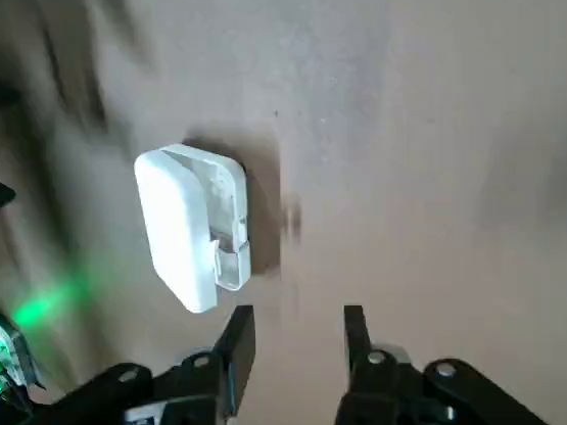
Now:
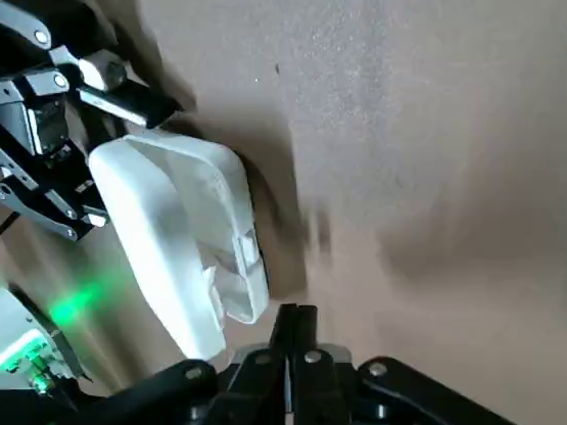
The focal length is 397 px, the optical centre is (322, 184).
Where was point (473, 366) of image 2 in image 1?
[390, 310]
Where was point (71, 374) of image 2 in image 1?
[23, 380]
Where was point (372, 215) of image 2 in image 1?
[329, 207]
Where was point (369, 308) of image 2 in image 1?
[324, 274]
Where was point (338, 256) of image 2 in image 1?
[305, 237]
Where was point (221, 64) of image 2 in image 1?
[237, 106]
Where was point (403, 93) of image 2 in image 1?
[350, 133]
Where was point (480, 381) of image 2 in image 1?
[395, 321]
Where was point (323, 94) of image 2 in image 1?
[303, 130]
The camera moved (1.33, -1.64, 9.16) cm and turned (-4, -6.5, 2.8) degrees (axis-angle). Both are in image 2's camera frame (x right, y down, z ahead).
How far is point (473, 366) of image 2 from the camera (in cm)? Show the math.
Match in image 1: (390, 310)
Lens distortion: small
Corrected for the turn = (390, 310) rotated by (4, 6.5, -2.8) degrees = (441, 278)
Shift in y = 278 - 366 = -88 px
Pixels from centre = 278 - 184 = 94 px
Depth = (focal length * move down - pixels from centre * move ahead) / shift = (397 * (-1.64) - 94 * 9.16) / (-88) = (-651.08 - 861.04) / (-88) = -1512.12 / (-88) = 17.2 cm
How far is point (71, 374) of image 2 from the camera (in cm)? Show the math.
Match in image 1: (23, 380)
Lens distortion: small
Corrected for the turn = (23, 380) rotated by (4, 6.5, -2.8) degrees = (104, 346)
Shift in x = 104 - 71 = 33 px
Pixels from centre = 104 - 322 = -218 px
Depth = (focal length * move right - pixels from centre * move ahead) / shift = (397 * 1.33 - (-218) * 9.16) / 33 = (528.01 - (-1996.88)) / 33 = 2524.89 / 33 = 76.5 cm
